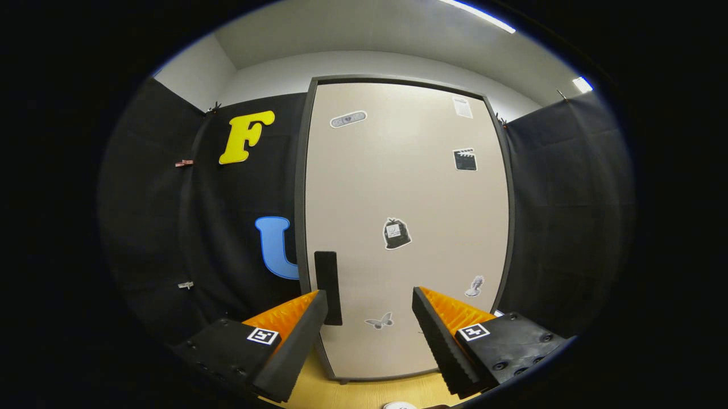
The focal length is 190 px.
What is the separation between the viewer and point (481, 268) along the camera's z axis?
24.7cm

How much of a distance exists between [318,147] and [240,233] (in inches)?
24.35

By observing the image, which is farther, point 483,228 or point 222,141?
point 222,141

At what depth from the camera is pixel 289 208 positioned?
25.62 inches

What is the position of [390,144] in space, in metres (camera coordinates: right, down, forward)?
(0.030, -0.110, 0.246)

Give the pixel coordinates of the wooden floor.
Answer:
(364,392)

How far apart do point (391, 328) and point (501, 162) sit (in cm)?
36.6

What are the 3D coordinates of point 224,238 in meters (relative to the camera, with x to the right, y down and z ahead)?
(-0.607, 0.129, 0.602)

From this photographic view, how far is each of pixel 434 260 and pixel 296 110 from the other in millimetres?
830

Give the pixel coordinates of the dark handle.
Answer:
(328, 287)

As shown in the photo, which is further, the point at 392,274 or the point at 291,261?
the point at 291,261

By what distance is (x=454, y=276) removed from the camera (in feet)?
0.808

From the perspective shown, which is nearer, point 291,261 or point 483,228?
point 483,228

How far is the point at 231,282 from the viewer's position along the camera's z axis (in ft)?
1.941

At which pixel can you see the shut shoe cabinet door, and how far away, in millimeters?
(406,227), 245 millimeters

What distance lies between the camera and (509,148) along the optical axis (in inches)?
29.51

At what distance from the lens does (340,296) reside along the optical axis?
241 millimetres

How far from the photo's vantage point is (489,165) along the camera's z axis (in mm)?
248

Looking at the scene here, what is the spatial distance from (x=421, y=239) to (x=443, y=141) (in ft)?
0.557

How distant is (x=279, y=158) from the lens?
2.136 feet
